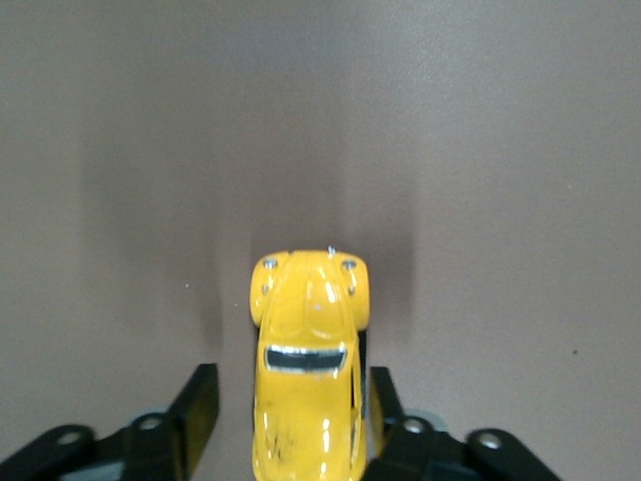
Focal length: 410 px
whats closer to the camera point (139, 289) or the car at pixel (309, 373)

The car at pixel (309, 373)

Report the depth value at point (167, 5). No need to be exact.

About 17 centimeters

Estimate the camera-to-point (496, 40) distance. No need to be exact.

About 16 centimeters

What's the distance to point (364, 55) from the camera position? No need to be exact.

About 17 centimeters

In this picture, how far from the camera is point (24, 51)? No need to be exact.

About 18 centimeters

